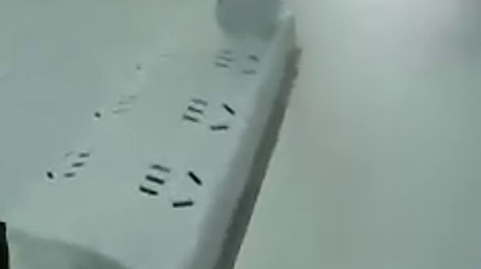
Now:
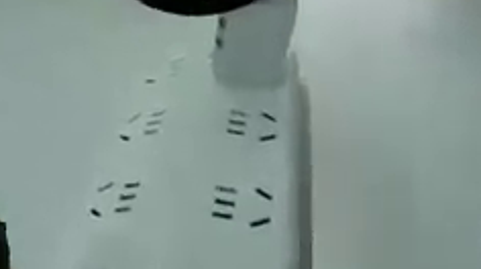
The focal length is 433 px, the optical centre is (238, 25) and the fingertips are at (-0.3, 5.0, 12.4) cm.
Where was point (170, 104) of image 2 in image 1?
[179, 44]
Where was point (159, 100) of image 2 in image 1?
[173, 43]
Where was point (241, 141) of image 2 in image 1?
[224, 71]
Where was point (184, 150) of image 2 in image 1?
[177, 73]
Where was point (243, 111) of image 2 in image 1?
[233, 51]
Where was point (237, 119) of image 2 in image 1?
[226, 56]
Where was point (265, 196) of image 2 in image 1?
[229, 111]
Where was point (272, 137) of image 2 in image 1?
[252, 72]
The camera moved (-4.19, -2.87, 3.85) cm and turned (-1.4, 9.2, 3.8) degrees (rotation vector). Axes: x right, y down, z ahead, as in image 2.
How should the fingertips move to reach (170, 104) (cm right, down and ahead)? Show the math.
Same point in image 1: (179, 44)
Lens distortion: small
With the camera's turn undone = (179, 44) rotated by (1.4, -9.2, -3.8) degrees = (107, 40)
Parallax in y = 40 - 104 = -64 px
Pixels from centre = 40 - 25 = 15 px
Depth = (focal length · move down - pixels from centre · move ahead) / parallax = (433 · (-2.87) - 15 · 3.85) / (-64) = (-1242.71 - 57.75) / (-64) = -1300.46 / (-64) = 20.3 cm
Right of the camera = (x - centre x) · depth / focal length = (170 - 238) · 20.3 / 433 = -3.2 cm
Down from the camera = (y - centre y) · depth / focal length = (104 - 25) · 20.3 / 433 = 3.7 cm
Offset = (right, down, depth) - fingertips = (-3.2, 3.7, 20.3) - (-0.3, 5.0, 12.4) = (-2.9, -1.3, 7.9) cm
If I closed now, would that point be between the fingertips? no
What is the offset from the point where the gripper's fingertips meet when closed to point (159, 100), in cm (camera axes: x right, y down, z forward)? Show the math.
Same point in image 1: (173, 43)
Lens distortion: small
With the camera's turn undone = (173, 43) rotated by (1.4, -9.2, -3.8) degrees = (101, 40)
Parallax in y = 40 - 100 = -60 px
Pixels from centre = 40 - 25 = 15 px
Depth = (focal length · move down - pixels from centre · move ahead) / parallax = (433 · (-2.87) - 15 · 3.85) / (-60) = (-1242.71 - 57.75) / (-60) = -1300.46 / (-60) = 21.7 cm
Right of the camera = (x - centre x) · depth / focal length = (159 - 238) · 21.7 / 433 = -4.0 cm
Down from the camera = (y - centre y) · depth / focal length = (100 - 25) · 21.7 / 433 = 3.8 cm
Offset = (right, down, depth) - fingertips = (-4.0, 3.8, 21.7) - (-0.3, 5.0, 12.4) = (-3.7, -1.2, 9.3) cm
If I closed now, would that point be between the fingertips? no
